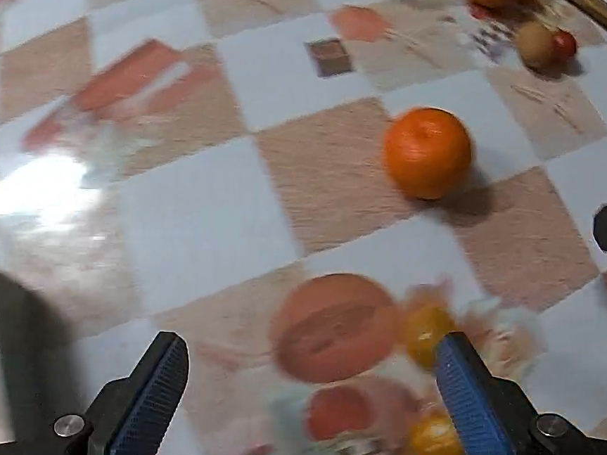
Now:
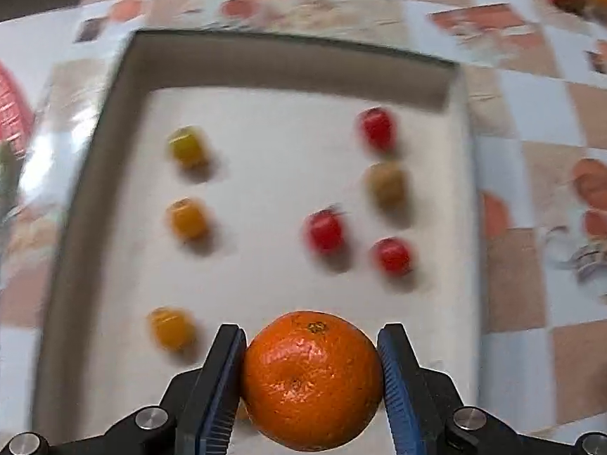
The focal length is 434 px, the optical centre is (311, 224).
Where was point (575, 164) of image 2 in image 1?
[280, 309]
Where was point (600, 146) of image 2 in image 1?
[338, 239]
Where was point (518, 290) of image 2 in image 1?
out of view
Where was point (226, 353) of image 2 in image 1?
on the gripper
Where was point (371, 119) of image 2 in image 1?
out of view
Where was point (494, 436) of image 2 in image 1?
on the gripper
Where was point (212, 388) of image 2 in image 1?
on the gripper
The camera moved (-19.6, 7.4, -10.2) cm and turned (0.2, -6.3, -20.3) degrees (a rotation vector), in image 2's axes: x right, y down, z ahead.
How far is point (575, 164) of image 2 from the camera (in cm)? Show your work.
Match in image 1: (280, 309)
Lens distortion: too large to triangulate
Estimated depth ≈ 26.9 cm
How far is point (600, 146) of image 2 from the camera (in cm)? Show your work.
Match in image 1: (338, 239)
Lens distortion: too large to triangulate
Estimated depth ≈ 27.8 cm
